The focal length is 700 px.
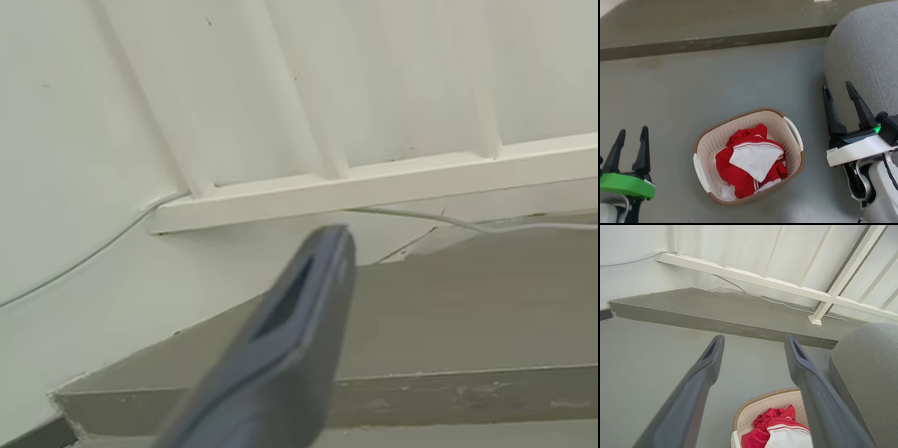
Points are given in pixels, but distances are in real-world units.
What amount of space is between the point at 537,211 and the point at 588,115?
0.509ft

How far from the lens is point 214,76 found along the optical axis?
91.7 cm

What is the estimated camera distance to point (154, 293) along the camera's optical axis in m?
0.989

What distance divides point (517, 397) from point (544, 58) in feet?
1.482

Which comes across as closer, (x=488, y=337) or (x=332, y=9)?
(x=488, y=337)

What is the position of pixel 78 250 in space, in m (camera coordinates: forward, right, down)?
(0.937, -0.258, 0.031)

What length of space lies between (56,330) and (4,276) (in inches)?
3.70

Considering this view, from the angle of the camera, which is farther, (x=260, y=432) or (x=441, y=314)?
(x=441, y=314)

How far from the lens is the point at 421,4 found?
3.014 ft

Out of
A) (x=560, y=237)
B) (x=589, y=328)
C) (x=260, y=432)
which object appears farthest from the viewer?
(x=560, y=237)

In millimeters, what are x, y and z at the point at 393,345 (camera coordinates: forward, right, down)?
(810, 110, 141)

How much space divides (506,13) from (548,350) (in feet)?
1.469

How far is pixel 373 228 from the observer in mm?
1021

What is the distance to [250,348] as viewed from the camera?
0.088 meters

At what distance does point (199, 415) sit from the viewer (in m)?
0.080

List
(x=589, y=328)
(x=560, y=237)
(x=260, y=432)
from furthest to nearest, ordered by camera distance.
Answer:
1. (x=560, y=237)
2. (x=589, y=328)
3. (x=260, y=432)

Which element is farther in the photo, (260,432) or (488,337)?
(488,337)

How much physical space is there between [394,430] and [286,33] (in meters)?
0.447

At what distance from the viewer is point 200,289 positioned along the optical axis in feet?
3.314

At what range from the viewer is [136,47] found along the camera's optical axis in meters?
0.859

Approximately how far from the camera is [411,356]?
77.6 centimetres

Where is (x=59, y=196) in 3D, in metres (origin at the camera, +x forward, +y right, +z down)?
(0.908, -0.273, -0.034)

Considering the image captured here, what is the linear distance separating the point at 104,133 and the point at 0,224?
0.154 metres
